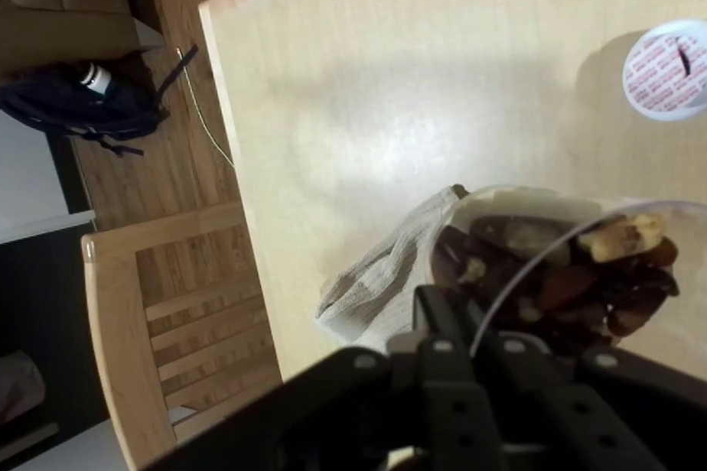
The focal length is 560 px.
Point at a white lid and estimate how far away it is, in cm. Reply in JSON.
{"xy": [679, 64], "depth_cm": 27.1}
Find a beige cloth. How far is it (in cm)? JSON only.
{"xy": [363, 313], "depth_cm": 51.4}
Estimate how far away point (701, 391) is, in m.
0.110
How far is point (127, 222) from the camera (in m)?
2.383
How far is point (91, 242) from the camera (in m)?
0.676
